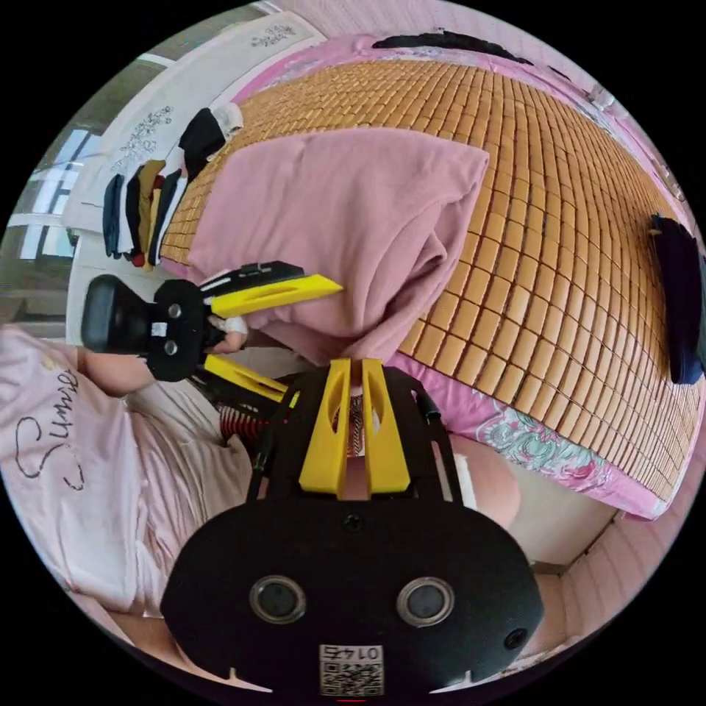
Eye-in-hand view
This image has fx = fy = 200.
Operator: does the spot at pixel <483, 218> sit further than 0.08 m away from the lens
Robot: Yes.
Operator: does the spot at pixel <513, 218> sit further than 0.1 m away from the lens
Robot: Yes.
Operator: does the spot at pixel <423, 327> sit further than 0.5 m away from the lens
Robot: No.
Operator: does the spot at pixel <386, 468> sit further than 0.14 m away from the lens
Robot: No.
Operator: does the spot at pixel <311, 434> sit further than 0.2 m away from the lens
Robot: No.
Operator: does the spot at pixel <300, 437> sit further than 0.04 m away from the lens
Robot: Yes.
